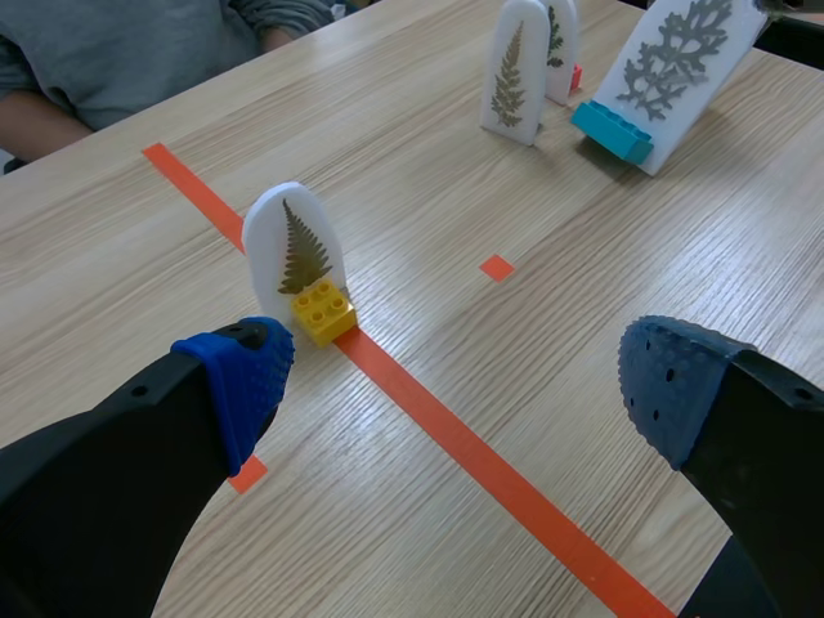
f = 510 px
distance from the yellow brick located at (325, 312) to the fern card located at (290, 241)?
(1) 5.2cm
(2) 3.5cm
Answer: 1
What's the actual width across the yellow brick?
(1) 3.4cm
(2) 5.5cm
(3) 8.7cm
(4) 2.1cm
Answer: 1
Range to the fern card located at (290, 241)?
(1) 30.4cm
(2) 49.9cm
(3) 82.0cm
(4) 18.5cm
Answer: 1
